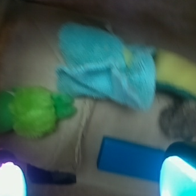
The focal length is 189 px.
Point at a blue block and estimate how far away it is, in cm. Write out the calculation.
Pixel: (130, 159)
Edge pixels: (127, 175), (134, 143)
Apparent span = √((134 - 127)² + (175 - 143)²) = 33 px
True span ≈ 3.2 cm
Distance from the camera = focal length · true span / apparent span = 189 · 3.2 / 33 = 18.3 cm
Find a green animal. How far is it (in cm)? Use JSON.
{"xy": [31, 111], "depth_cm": 15.9}
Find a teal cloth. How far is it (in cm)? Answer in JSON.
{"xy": [101, 69], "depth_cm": 13.3}
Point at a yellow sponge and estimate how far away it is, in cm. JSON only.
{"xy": [183, 76], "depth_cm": 15.3}
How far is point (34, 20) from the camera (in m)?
0.188
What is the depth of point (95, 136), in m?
0.187
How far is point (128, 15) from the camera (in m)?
0.178
